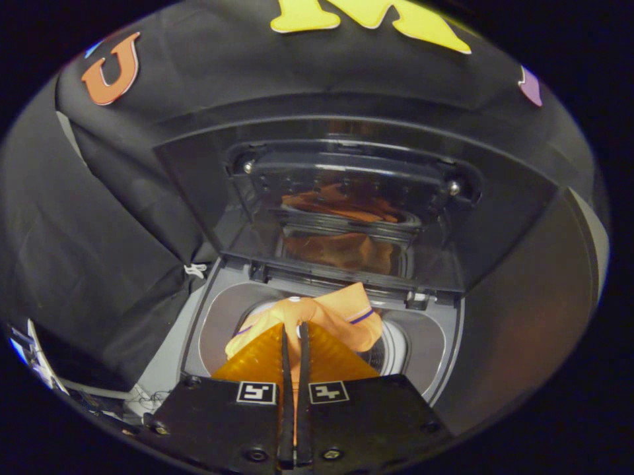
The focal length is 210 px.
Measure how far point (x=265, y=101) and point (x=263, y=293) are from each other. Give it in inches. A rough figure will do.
17 inches.
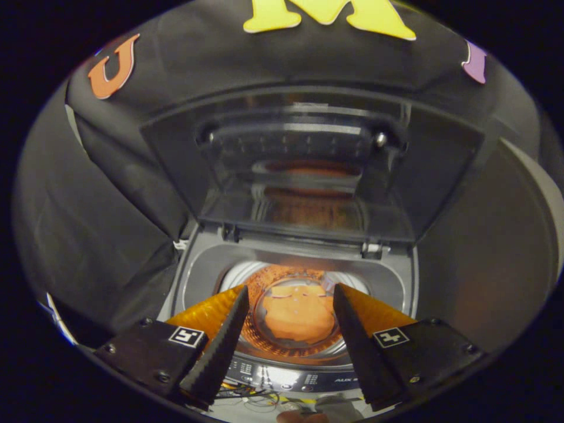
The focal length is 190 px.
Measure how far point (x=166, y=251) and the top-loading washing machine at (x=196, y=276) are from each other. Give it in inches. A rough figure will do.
37 inches.
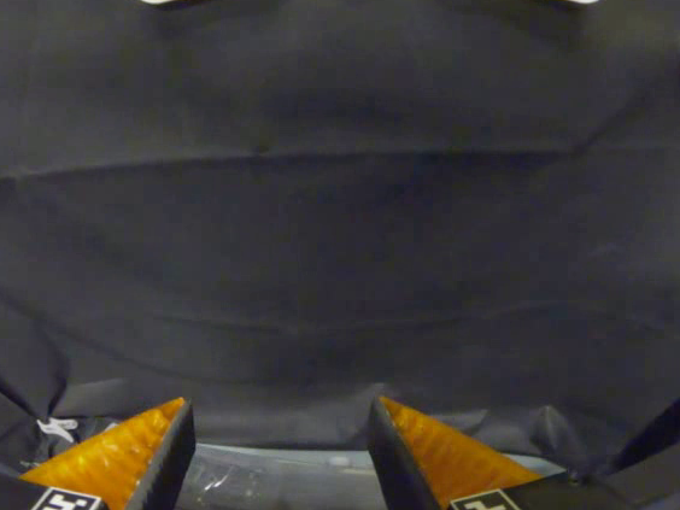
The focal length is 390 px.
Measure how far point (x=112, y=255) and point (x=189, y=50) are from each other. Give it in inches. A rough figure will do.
13 inches.
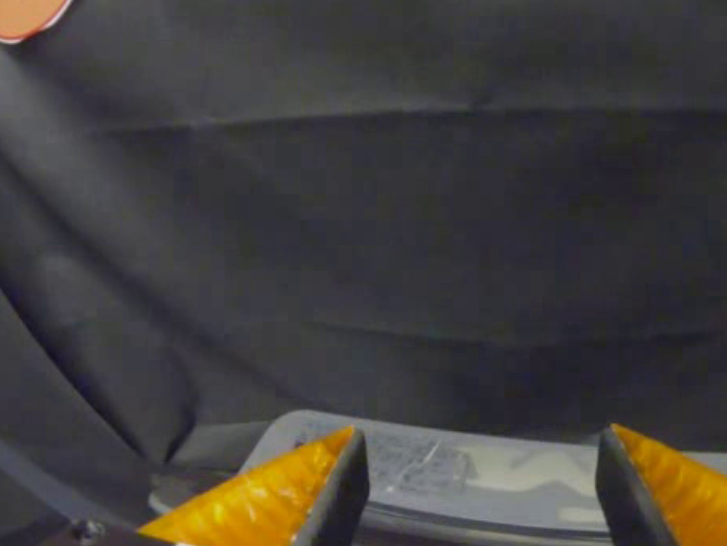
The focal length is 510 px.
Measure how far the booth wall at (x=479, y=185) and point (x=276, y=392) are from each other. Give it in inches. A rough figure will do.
23 inches.
